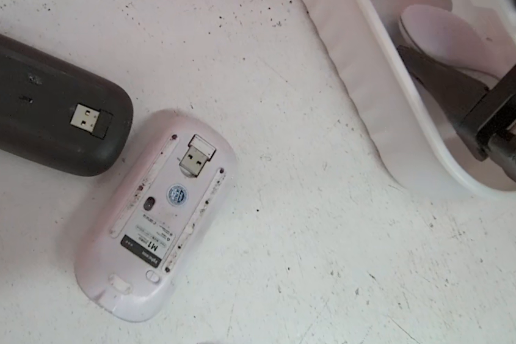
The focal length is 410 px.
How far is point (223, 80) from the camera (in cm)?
27.9
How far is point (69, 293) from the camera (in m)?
0.227
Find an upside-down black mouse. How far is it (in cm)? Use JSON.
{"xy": [21, 99], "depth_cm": 21.9}
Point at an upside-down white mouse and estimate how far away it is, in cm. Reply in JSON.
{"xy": [153, 212], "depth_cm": 22.2}
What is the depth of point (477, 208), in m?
0.305
